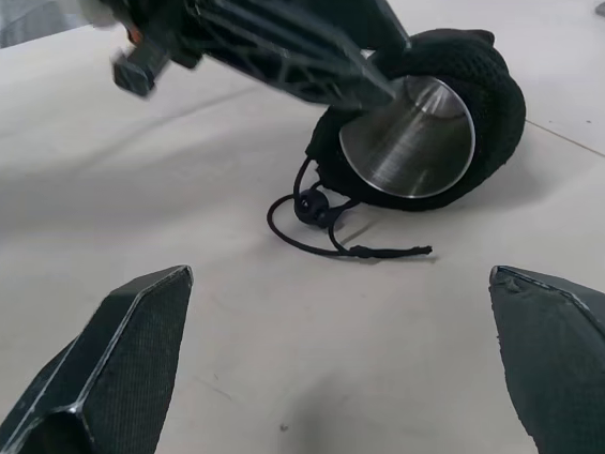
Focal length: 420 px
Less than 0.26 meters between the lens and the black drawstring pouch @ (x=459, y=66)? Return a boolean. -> True
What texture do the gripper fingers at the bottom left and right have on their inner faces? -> Fine parallel ridges
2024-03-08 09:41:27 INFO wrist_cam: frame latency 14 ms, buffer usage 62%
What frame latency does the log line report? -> The log line reports a frame latency of 14 ms.
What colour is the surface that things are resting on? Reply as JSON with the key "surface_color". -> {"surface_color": "off-white"}
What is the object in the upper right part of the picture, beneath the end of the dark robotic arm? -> It is a black drawstring pouch with a shiny metal cup-like object in its opening.
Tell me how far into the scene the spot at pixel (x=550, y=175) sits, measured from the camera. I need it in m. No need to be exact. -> Approx. 0.19 meters.
